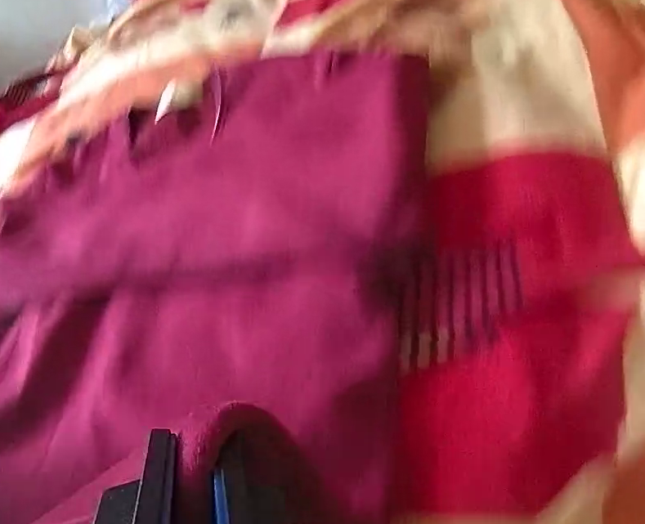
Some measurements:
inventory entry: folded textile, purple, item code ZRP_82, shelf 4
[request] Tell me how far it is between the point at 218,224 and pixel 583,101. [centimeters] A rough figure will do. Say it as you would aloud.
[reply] twenty-seven centimetres
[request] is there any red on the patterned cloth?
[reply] yes, there are red areas on it.
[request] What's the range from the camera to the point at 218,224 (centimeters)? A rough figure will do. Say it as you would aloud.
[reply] thirty-one centimetres
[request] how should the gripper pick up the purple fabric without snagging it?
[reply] pinch it gently and lift slowly
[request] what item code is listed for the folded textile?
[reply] the item code listed is ZRP_82.
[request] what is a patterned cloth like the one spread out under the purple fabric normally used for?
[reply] a cloth like that is normally used to cover a bed or other furniture.
